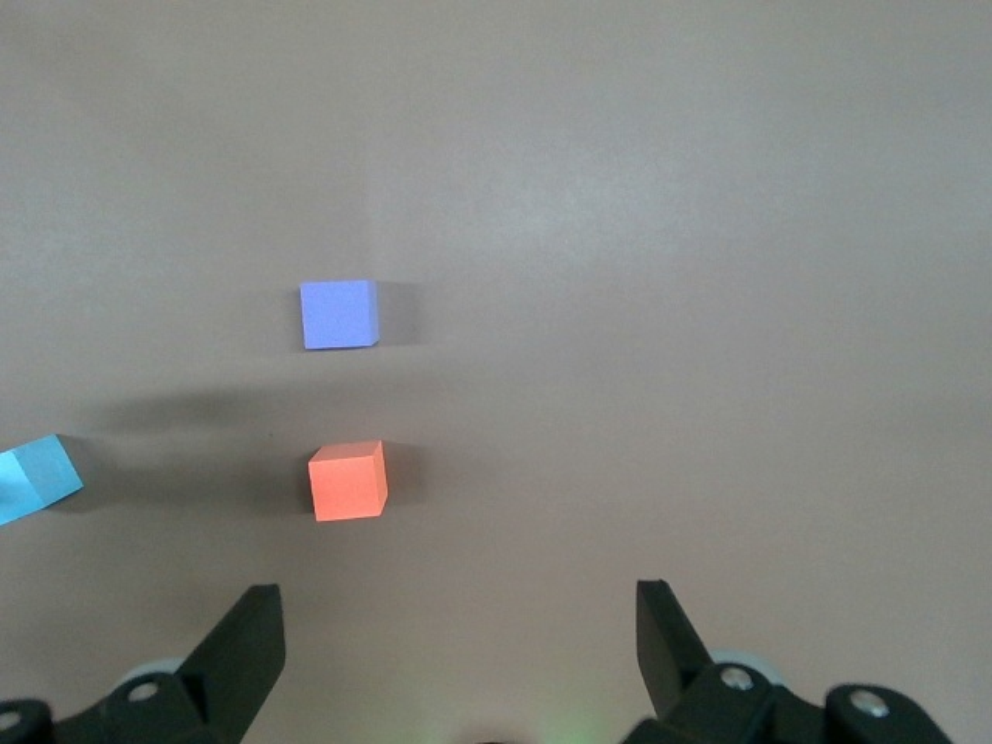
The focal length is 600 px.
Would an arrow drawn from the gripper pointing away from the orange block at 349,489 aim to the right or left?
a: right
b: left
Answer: a
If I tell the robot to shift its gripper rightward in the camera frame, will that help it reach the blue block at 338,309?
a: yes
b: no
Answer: b
